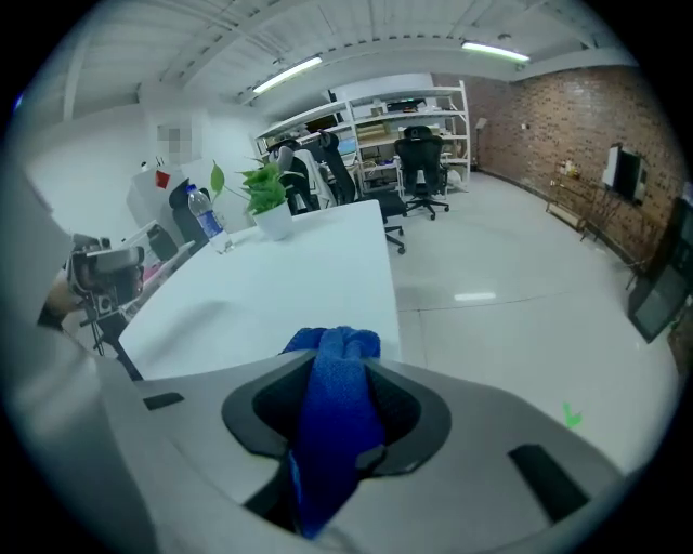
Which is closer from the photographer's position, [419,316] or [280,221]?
[280,221]

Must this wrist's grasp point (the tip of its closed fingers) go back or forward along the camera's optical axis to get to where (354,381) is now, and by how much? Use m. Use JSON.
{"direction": "back", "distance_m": 0.027}

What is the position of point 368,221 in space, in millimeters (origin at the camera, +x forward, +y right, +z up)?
(374, 58, 121)

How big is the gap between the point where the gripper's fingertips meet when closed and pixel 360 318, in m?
0.071

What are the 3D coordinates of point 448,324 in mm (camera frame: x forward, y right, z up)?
(929, 678, -335)

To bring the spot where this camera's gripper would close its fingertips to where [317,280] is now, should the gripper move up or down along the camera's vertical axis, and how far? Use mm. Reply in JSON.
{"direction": "up", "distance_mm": 40}

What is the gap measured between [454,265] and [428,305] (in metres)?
0.519

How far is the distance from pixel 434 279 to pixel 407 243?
1.859 ft

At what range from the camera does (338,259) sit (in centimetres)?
27.7

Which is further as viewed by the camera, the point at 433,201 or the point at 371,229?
the point at 433,201

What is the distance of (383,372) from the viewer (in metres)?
0.077

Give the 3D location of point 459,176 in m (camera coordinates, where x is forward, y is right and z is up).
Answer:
(2.340, 2.082, 1.725)

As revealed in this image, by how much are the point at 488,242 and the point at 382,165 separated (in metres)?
2.152

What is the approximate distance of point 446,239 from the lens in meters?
1.570

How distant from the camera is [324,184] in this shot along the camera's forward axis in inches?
55.69

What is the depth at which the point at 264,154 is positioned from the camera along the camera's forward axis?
2.756 meters

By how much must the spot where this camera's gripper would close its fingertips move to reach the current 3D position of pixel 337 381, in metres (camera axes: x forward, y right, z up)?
(-0.027, 0.003, -0.006)

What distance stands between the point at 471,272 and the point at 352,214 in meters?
1.302

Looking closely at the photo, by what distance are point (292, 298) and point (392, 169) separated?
11.475 feet

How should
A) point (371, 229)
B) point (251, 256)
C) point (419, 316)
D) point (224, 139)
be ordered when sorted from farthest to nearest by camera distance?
point (224, 139) > point (419, 316) > point (251, 256) > point (371, 229)

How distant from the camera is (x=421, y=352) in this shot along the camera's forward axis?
0.852 m

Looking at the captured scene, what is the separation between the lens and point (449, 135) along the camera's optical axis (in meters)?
2.003

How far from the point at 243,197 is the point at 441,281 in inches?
121.89

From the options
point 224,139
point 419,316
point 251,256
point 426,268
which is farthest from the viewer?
point 224,139

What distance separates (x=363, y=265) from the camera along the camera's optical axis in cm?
24.6

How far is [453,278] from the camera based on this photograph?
1.188 meters

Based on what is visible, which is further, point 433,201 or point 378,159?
point 378,159
